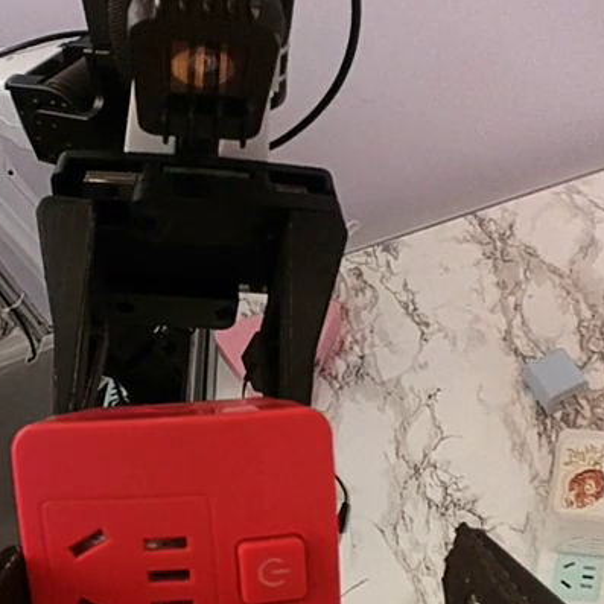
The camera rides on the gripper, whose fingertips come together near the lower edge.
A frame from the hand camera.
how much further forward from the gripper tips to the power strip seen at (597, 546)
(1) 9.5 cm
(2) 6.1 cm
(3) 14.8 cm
1
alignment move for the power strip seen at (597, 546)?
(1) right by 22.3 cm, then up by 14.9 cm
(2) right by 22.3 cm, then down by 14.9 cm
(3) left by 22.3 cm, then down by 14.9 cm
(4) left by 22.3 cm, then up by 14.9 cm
2
